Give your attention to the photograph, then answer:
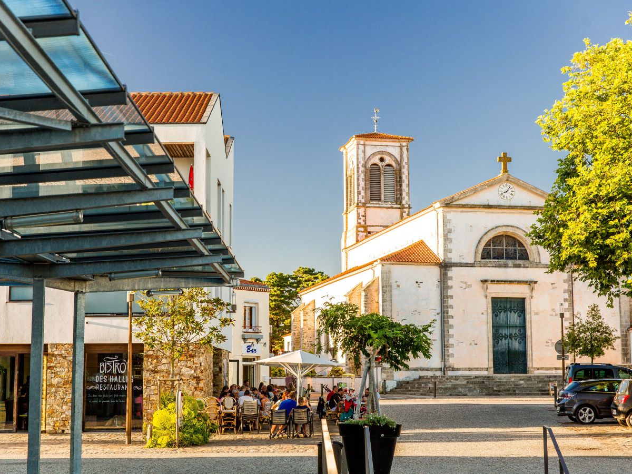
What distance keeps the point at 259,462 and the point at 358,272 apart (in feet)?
114

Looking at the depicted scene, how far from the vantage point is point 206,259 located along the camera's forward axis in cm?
1026

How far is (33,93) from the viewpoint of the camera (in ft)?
17.7

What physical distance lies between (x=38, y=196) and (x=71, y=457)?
4.63 metres

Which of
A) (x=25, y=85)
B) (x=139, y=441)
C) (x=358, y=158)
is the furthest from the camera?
(x=358, y=158)

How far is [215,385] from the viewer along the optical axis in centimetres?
2789

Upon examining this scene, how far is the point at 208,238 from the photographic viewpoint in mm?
9731

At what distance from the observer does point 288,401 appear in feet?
66.8

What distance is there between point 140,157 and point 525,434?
16.2 metres

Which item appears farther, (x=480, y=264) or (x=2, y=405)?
(x=480, y=264)

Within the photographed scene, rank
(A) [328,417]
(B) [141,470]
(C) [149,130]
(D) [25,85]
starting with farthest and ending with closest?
(A) [328,417] > (B) [141,470] > (C) [149,130] > (D) [25,85]

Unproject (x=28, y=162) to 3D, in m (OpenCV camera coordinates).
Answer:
(-2.50, -0.65, 6.94)

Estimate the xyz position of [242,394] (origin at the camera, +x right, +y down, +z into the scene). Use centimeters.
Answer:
(-214, 456, 2315)

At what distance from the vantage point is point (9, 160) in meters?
6.83

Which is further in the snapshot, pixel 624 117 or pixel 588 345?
pixel 588 345

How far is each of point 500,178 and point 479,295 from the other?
6905 millimetres

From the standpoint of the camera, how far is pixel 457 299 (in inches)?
1800

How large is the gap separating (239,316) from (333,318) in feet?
95.4

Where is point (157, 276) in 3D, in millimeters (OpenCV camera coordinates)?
(-2333, 576, 11762)

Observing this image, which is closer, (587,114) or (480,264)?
(587,114)

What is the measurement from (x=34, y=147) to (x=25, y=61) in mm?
1375

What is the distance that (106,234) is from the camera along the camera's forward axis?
9074 mm

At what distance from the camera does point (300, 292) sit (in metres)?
65.7
